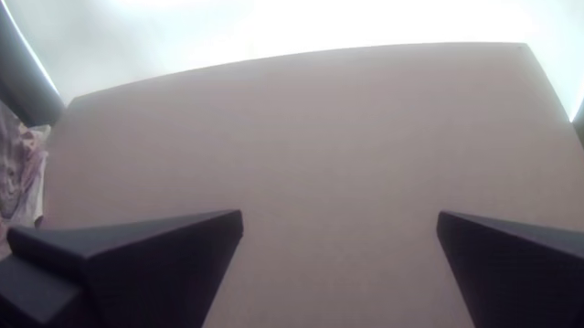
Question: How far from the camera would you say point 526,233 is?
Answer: about 5.7cm

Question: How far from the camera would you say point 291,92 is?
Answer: about 50.4cm

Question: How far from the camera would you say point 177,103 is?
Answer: about 58.5cm

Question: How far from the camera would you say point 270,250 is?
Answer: about 34.7cm

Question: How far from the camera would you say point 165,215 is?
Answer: about 42.2cm

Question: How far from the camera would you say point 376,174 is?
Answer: about 36.6cm

